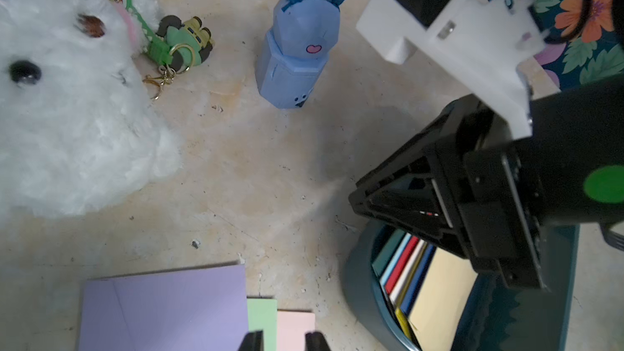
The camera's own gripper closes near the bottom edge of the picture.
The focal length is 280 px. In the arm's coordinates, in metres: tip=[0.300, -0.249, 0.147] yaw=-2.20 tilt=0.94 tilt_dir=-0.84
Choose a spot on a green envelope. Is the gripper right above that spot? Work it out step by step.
Green envelope: at (259, 318)
Spot straight below the gripper: (238, 336)
Error right in the picture ≈ 0.015 m
Error up in the picture ≈ 0.011 m
Picture right, in the arm's axes = (cos(yaw), sin(yaw)) = (cos(-2.20), sin(-2.20)) = (-0.589, -0.808)
Picture up, in the arm's axes = (-sin(yaw), cos(yaw)) = (0.808, -0.589)
Move = error right × picture right + error up × picture up = 0.015 × (-0.589, -0.808) + 0.011 × (0.808, -0.589) = (0.000, -0.019) m
Target = tip + move = (0.300, -0.249) + (0.000, -0.019) = (0.300, -0.268) m
Length of the move = √(0.000² + (-0.019)²) = 0.019 m
Lined up (within 0.02 m)? 0.019 < 0.02, so yes
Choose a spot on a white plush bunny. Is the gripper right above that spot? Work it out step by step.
White plush bunny: at (7, 108)
Spot straight below the gripper: (238, 336)
Error right in the picture ≈ -0.125 m
Error up in the picture ≈ 0.091 m
Picture right, in the arm's axes = (cos(yaw), sin(yaw)) = (cos(-2.20), sin(-2.20)) = (-0.589, -0.808)
Picture up, in the arm's axes = (-sin(yaw), cos(yaw)) = (0.808, -0.589)
Move = error right × picture right + error up × picture up = -0.125 × (-0.589, -0.808) + 0.091 × (0.808, -0.589) = (0.147, 0.047) m
Target = tip + move = (0.300, -0.249) + (0.147, 0.047) = (0.447, -0.202) m
Length of the move = √(0.147² + 0.047²) = 0.154 m
Lined up (within 0.02 m)? 0.154 ≥ 0.02, so no
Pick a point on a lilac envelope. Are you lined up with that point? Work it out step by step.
Lilac envelope: at (159, 347)
Spot straight below the gripper: (238, 336)
Error right in the picture ≈ -0.054 m
Error up in the picture ≈ -0.006 m
Picture right, in the arm's axes = (cos(yaw), sin(yaw)) = (cos(-2.20), sin(-2.20)) = (-0.589, -0.808)
Picture up, in the arm's axes = (-sin(yaw), cos(yaw)) = (0.808, -0.589)
Move = error right × picture right + error up × picture up = -0.054 × (-0.589, -0.808) + (-0.006) × (0.808, -0.589) = (0.027, 0.047) m
Target = tip + move = (0.300, -0.249) + (0.027, 0.047) = (0.327, -0.202) m
Length of the move = √(0.027² + 0.047²) = 0.054 m
Lined up (within 0.02 m)? 0.054 ≥ 0.02, so no
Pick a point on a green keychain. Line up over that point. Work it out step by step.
Green keychain: at (177, 39)
Spot straight below the gripper: (238, 336)
Error right in the picture ≈ -0.078 m
Error up in the picture ≈ 0.233 m
Picture right, in the arm's axes = (cos(yaw), sin(yaw)) = (cos(-2.20), sin(-2.20)) = (-0.589, -0.808)
Picture up, in the arm's axes = (-sin(yaw), cos(yaw)) = (0.808, -0.589)
Move = error right × picture right + error up × picture up = -0.078 × (-0.589, -0.808) + 0.233 × (0.808, -0.589) = (0.234, -0.074) m
Target = tip + move = (0.300, -0.249) + (0.234, -0.074) = (0.534, -0.323) m
Length of the move = √(0.234² + (-0.074)²) = 0.245 m
Lined up before the move (within 0.02 m)? 0.245 ≥ 0.02, so no
